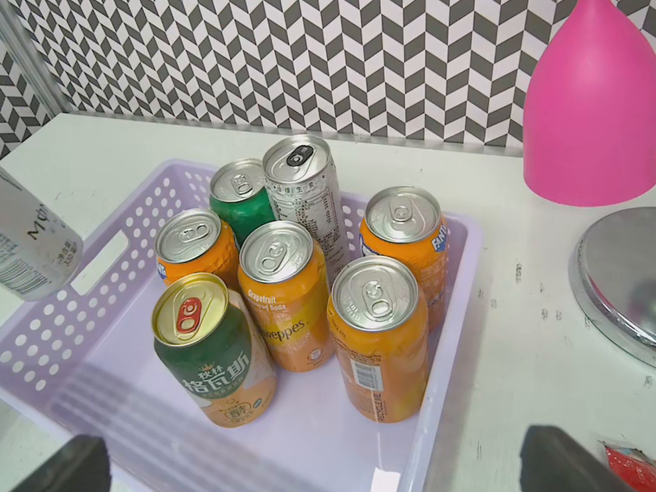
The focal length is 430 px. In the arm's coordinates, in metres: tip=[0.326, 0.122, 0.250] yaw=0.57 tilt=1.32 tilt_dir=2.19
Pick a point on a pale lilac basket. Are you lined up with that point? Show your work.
Pale lilac basket: pixel (39, 330)
Going straight down, the gripper lands: below the image
Gap right in the image: about -0.265 m
Gap up in the image: about 0.177 m
Image right, in the arm's axes = (cos(yaw), sin(yaw)) = (cos(0.57), sin(0.57)) = (0.842, 0.540)
Image up, in the arm's axes = (-sin(yaw), cos(yaw)) = (-0.540, 0.842)
Move = gap right * image right + gap up * image up = -0.265 * (0.842, 0.540) + 0.177 * (-0.540, 0.842) = (-0.319, 0.006) m
Target = tip + move = (0.326, 0.122) + (-0.319, 0.006) = (0.007, 0.128) m
Length of the move = sqrt((-0.319)^2 + 0.006^2) = 0.319 m
Lined up (within 0.02 m)? 0.319 >= 0.02, so no
